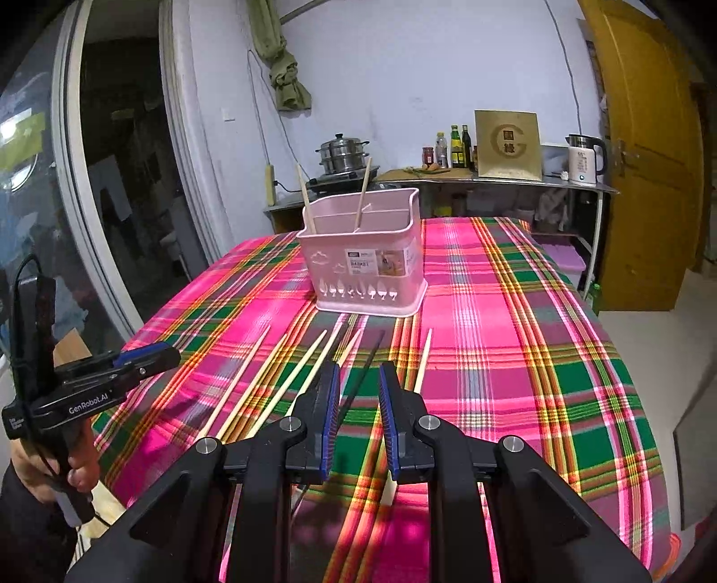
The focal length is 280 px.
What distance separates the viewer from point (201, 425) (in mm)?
232

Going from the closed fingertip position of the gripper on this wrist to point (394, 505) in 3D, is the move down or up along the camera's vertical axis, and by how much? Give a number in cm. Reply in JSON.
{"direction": "down", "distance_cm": 10.3}

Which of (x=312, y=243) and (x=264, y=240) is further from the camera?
(x=264, y=240)

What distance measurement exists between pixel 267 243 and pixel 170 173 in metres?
2.495

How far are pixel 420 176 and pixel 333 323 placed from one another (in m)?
1.014

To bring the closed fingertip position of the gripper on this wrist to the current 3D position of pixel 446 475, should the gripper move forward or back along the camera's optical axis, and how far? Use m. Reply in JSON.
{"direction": "back", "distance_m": 0.073}

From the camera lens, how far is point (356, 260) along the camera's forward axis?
12.50 inches

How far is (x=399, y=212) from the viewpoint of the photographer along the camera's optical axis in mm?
312

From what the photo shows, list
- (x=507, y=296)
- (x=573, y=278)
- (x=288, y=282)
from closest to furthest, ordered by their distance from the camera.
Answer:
1. (x=507, y=296)
2. (x=288, y=282)
3. (x=573, y=278)

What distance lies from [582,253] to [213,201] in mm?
1900

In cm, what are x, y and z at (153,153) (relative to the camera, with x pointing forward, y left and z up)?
(205.0, 218.6, 158.9)

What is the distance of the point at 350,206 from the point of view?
14.92 inches

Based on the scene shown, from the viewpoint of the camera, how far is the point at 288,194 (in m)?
1.543

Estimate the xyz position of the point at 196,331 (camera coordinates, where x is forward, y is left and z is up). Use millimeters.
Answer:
(391, 258, -49)

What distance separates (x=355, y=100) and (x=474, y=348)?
166.6cm

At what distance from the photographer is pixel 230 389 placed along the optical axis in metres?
0.274

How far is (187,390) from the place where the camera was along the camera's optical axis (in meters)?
0.279

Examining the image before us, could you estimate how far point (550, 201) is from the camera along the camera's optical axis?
111.3 cm

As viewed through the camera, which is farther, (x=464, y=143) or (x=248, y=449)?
(x=464, y=143)

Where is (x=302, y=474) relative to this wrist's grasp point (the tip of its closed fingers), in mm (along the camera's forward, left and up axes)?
(-66, 16, -11)

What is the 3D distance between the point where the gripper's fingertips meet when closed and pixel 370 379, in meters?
0.135

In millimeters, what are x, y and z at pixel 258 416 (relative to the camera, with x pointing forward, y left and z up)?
(237, 94, -111)

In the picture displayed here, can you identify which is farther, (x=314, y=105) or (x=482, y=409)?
(x=314, y=105)

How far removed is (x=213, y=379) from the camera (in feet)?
0.954

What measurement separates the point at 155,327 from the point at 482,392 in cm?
55.2

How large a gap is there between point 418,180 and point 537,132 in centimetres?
59.1

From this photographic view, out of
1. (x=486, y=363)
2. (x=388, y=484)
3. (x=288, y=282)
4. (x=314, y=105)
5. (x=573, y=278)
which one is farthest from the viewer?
(x=314, y=105)
